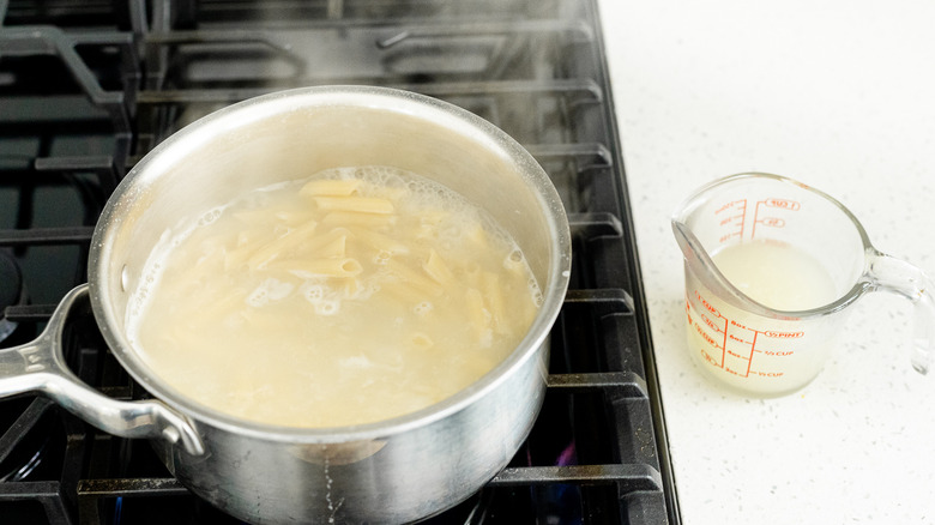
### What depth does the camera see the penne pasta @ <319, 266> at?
72.4cm

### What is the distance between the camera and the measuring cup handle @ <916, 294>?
66.4cm

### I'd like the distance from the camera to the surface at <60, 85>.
87.4cm

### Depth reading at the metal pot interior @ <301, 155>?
75.8cm

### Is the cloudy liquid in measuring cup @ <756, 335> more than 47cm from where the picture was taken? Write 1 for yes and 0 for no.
1

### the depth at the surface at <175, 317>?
70.6cm

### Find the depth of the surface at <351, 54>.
87.2cm

